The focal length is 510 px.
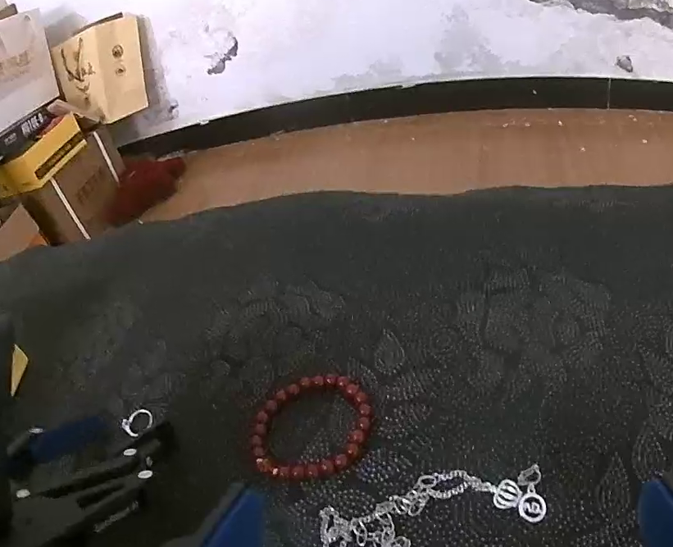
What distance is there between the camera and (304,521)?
21.8cm

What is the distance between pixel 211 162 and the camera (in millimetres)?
1643

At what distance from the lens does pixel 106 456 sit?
0.282 metres

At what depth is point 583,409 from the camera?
0.716 feet

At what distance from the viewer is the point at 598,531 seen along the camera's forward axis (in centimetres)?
17.2

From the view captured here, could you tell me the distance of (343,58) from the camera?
1.437 m

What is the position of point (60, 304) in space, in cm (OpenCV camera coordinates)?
(-26.7, 1.8, 42.8)

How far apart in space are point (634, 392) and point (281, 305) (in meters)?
0.222

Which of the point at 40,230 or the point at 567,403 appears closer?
the point at 567,403

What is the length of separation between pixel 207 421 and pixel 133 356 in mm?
99

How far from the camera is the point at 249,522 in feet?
0.341

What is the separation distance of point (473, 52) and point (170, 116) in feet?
3.411

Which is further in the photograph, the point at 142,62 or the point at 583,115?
the point at 142,62

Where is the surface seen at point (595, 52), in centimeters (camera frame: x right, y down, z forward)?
(70.2, -67.7, 122.5)

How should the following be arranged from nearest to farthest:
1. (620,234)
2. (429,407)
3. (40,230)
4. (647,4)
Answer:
(429,407) < (620,234) < (647,4) < (40,230)

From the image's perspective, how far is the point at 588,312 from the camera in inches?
10.25

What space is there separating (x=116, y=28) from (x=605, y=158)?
4.919 ft
